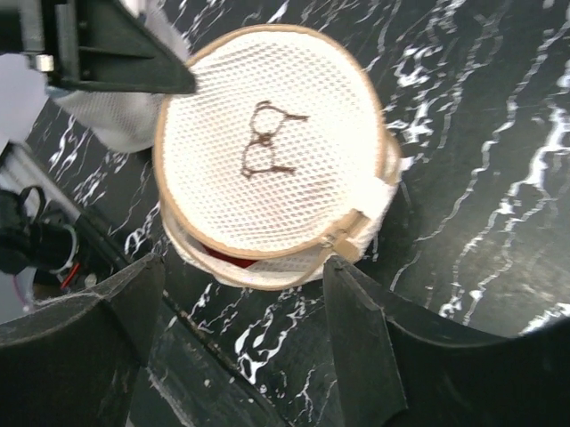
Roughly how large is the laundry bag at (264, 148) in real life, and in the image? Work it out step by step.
Real size ≈ 17.9 cm
Edge pixels: (218, 39), (319, 278)
Apparent size = √((319 − 218)² + (278 − 39)²) = 259 px
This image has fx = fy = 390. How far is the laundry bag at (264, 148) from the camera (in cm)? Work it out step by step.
Distance = focal length × real size ÷ apparent size = 390 × 17.9 ÷ 259 = 27.0 cm
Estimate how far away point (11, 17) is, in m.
0.234
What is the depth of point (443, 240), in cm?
30.6
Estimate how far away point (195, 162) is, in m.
0.272
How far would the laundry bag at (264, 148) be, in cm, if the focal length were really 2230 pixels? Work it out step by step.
Distance = focal length × real size ÷ apparent size = 2230 × 17.9 ÷ 259 = 154.1 cm
